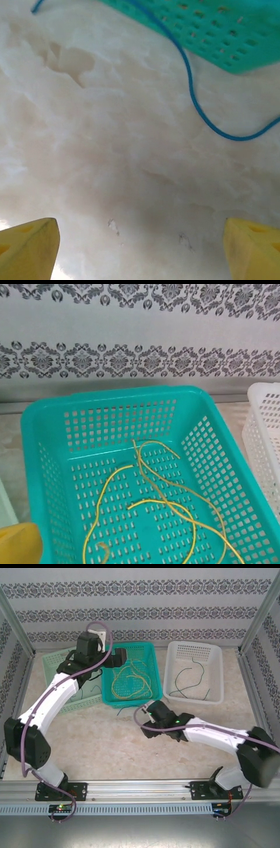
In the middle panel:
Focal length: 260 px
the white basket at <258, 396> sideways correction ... 15 cm to the right
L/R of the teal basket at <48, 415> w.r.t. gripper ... left
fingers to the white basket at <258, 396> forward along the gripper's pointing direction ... 38 cm
